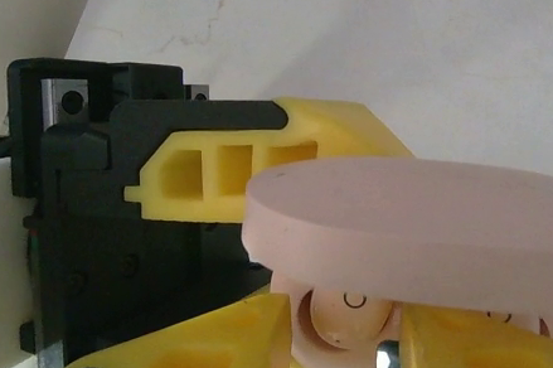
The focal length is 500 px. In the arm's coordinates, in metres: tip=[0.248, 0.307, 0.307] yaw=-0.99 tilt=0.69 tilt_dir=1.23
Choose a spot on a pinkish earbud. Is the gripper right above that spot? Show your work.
Pinkish earbud: pixel (339, 314)
Spot straight below the gripper: (346, 317)
Gap right in the picture: about -0.001 m
Gap up in the picture: about 0.001 m
Picture right, in the arm's axes = (cos(yaw), sin(yaw)) = (cos(-0.99), sin(-0.99)) = (0.549, -0.836)
Picture up, in the arm's axes = (-sin(yaw), cos(yaw)) = (0.836, 0.549)
Move = gap right * picture right + gap up * picture up = -0.001 * (0.549, -0.836) + 0.001 * (0.836, 0.549) = (0.000, 0.001) m
Goal = tip + move = (0.248, 0.307) + (0.000, 0.001) = (0.248, 0.308) m
Distance to move = sqrt(0.000^2 + 0.001^2) = 0.001 m
Lined up (within 0.02 m)? 0.001 < 0.02, so yes
